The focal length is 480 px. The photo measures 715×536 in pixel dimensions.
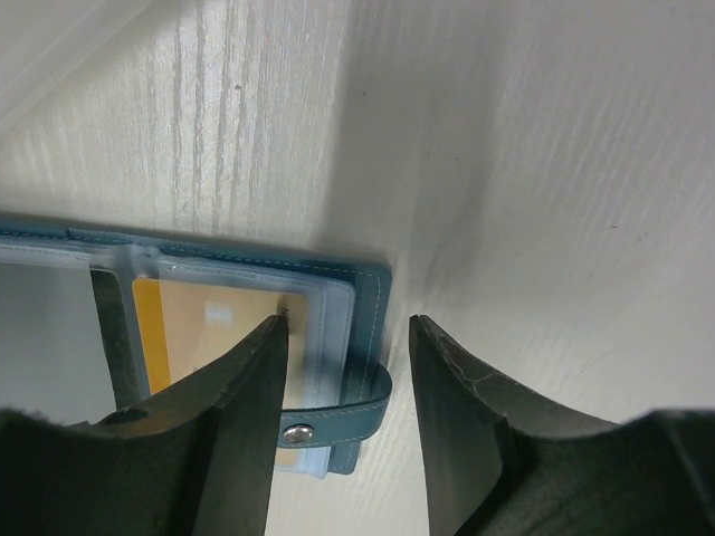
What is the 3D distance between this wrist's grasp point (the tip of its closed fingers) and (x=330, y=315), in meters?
0.01

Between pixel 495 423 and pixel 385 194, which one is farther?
pixel 385 194

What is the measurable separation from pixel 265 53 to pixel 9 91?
2.21 inches

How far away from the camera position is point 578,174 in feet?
0.44

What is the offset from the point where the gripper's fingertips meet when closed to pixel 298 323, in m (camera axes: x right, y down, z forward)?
(-0.016, 0.001, 0.011)

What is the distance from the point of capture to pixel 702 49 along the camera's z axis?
115 mm

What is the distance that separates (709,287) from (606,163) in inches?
2.30

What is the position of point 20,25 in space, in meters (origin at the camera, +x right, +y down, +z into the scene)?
(-0.061, -0.044, 0.087)

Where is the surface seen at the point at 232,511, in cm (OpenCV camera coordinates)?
(-2.1, 4.1, 8.0)

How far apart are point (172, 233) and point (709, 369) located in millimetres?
188

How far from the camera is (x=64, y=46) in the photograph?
0.09 m

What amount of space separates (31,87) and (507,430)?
0.367 ft

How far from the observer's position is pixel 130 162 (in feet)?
0.45

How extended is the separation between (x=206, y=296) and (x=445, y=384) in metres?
0.09

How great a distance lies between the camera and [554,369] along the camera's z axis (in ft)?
0.57

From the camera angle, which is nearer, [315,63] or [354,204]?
[315,63]

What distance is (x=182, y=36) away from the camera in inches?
4.66

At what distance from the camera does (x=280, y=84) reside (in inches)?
4.88

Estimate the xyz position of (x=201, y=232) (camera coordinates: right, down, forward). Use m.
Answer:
(-0.048, -0.011, 0.148)

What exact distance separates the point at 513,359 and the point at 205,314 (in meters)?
0.11

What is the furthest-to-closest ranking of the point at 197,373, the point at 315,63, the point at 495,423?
1. the point at 315,63
2. the point at 197,373
3. the point at 495,423

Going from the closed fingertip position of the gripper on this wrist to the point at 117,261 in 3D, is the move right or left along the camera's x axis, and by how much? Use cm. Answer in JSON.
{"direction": "left", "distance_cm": 7.2}

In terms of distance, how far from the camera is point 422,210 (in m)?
0.14

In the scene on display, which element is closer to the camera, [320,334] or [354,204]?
[354,204]

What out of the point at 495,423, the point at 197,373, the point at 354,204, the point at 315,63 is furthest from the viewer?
the point at 354,204

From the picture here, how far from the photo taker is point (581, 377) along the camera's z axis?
0.571 ft

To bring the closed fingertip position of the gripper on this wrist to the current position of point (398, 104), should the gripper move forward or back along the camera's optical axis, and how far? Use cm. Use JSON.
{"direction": "back", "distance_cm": 2.4}
